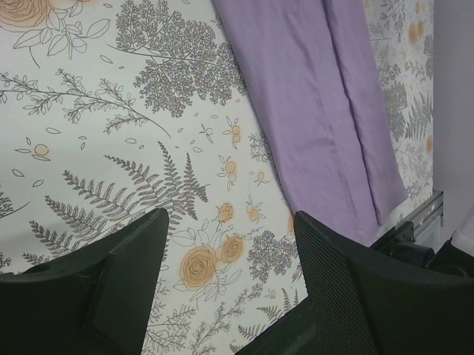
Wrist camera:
(1) fingertips—the purple cloth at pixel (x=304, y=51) distance? Roughly is fine. Spell it out.
Solution: two hundred sixty-five millimetres
